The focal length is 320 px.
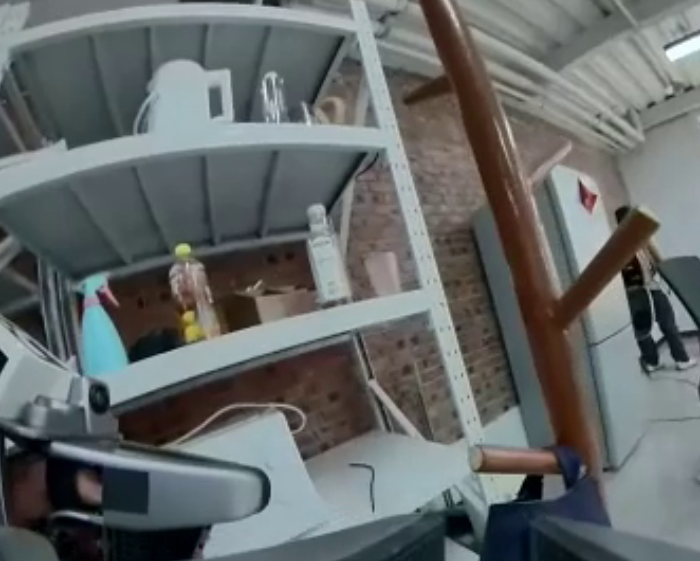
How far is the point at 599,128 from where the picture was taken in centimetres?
264.4

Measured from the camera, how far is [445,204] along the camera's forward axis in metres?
1.750

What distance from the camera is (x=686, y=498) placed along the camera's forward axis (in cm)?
54.6

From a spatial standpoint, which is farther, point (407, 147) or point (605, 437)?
point (407, 147)

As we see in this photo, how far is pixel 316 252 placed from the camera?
29.09 inches

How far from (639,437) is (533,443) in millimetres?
600

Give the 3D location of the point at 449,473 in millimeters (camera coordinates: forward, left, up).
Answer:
(630, -206, -445)

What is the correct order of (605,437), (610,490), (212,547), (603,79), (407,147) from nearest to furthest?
(212,547) < (610,490) < (605,437) < (407,147) < (603,79)

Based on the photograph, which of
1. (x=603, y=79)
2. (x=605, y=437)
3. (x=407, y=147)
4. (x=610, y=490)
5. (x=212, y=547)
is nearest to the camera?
(x=212, y=547)

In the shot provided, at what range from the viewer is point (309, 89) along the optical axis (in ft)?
3.833

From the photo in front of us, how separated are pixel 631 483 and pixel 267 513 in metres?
1.428

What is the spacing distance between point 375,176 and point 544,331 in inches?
61.62

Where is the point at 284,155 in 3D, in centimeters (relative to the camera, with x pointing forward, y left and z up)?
(82.0, 16.5, 29.8)

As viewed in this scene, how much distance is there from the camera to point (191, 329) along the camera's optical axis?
62.8 cm

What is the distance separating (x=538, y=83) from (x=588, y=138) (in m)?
1.314

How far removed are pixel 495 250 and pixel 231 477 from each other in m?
1.639

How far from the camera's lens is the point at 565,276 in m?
1.180

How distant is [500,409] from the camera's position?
58.43 inches

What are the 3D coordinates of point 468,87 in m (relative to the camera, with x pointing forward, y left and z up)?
(0.228, -0.078, 0.152)

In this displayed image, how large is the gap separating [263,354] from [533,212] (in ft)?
1.710

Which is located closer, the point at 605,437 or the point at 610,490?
the point at 610,490

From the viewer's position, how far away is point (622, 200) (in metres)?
2.936

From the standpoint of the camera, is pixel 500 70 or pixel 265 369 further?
pixel 500 70
